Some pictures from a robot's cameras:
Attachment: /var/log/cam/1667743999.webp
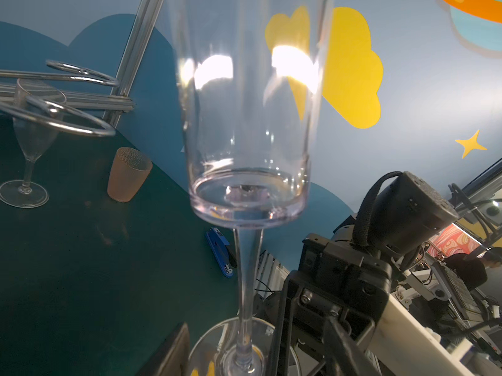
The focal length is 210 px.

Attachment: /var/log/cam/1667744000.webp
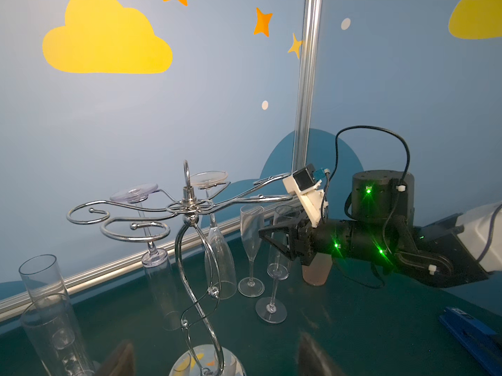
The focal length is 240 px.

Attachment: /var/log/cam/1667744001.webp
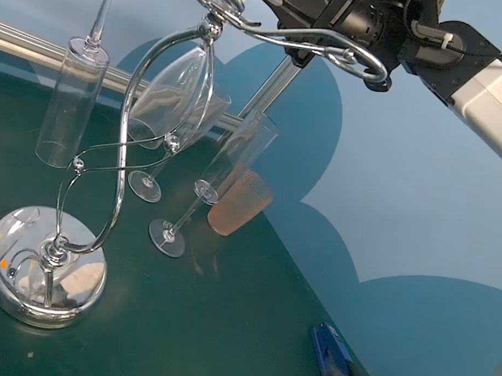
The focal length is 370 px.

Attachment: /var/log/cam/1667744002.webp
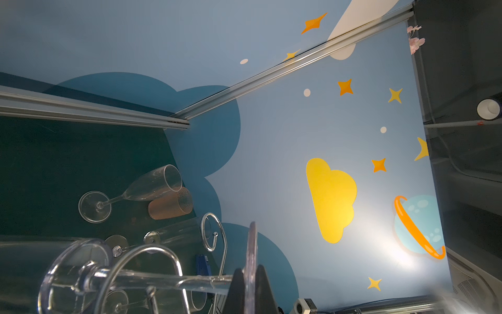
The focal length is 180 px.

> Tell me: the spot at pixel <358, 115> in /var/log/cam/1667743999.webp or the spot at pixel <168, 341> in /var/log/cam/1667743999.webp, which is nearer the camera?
spot at pixel <168, 341> in /var/log/cam/1667743999.webp
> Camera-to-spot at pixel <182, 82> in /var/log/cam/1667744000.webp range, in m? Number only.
0.59
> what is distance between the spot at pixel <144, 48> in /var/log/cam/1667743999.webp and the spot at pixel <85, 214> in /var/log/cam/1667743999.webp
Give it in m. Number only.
0.53
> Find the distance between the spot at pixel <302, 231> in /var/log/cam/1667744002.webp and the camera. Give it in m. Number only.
0.78
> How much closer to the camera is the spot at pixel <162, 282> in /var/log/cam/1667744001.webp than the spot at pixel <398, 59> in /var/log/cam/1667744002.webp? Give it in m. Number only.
0.10
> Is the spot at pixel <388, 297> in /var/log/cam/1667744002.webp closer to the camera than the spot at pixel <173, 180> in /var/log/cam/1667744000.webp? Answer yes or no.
No
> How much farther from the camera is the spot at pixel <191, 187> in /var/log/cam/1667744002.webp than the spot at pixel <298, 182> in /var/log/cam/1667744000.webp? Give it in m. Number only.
0.42
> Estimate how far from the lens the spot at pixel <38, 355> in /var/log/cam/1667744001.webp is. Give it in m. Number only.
0.32
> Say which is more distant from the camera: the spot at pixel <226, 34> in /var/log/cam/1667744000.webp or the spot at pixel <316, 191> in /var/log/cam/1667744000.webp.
spot at pixel <226, 34> in /var/log/cam/1667744000.webp
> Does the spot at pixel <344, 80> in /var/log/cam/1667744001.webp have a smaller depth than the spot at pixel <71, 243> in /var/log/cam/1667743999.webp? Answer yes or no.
No
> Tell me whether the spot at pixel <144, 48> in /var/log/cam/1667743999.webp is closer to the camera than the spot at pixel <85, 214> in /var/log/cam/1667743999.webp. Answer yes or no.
No
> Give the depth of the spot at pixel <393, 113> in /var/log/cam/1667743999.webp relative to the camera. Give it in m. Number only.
0.60
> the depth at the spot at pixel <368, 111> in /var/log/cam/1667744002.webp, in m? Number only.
0.65
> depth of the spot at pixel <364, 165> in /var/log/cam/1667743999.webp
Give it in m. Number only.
0.65
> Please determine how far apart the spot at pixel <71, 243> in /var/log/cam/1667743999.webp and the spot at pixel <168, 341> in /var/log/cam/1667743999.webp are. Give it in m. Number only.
0.46
